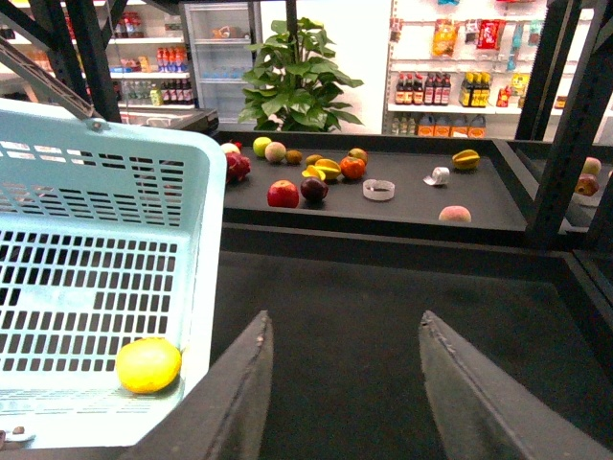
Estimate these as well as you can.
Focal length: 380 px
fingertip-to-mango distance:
35.5 centimetres
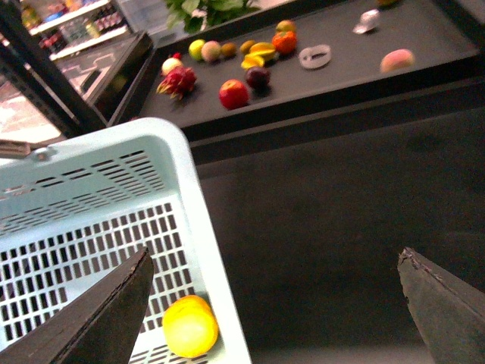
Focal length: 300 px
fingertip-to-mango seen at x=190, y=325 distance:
29.6 centimetres
